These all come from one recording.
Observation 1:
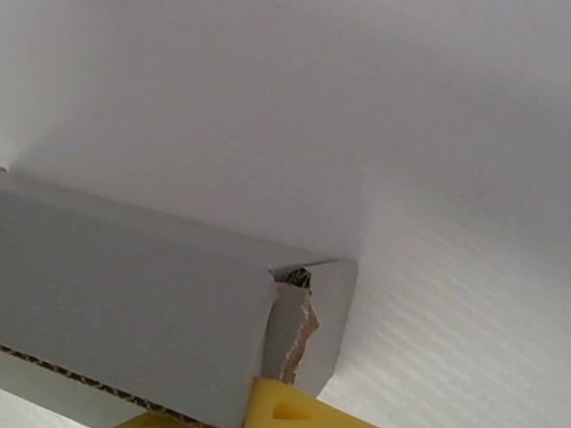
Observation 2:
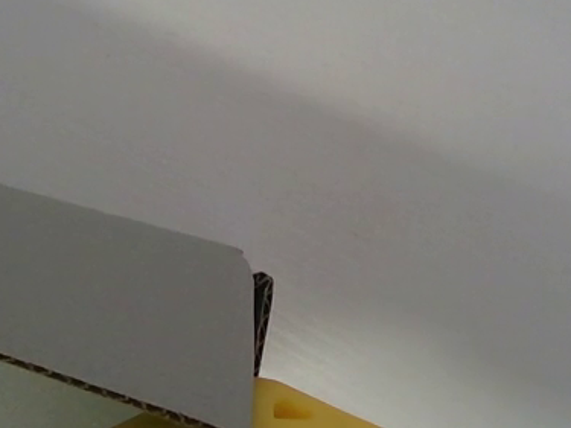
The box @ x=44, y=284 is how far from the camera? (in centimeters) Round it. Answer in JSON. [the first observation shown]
{"result_cm": 9}
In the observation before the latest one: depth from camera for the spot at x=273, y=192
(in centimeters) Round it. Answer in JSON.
{"result_cm": 21}
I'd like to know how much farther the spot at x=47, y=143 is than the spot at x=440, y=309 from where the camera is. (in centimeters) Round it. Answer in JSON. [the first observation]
{"result_cm": 4}
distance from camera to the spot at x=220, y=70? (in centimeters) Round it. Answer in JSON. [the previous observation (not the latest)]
{"result_cm": 22}
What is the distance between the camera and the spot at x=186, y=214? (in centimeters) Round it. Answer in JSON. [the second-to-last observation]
{"result_cm": 22}
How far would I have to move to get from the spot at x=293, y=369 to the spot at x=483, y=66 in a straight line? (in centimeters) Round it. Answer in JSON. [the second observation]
{"result_cm": 13}
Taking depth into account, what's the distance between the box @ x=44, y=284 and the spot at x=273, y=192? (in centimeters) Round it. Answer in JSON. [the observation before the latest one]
{"result_cm": 13}
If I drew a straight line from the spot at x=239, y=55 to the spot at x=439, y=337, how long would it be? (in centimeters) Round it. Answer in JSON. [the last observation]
{"result_cm": 12}
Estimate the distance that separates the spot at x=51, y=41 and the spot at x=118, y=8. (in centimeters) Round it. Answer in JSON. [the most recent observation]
{"result_cm": 3}
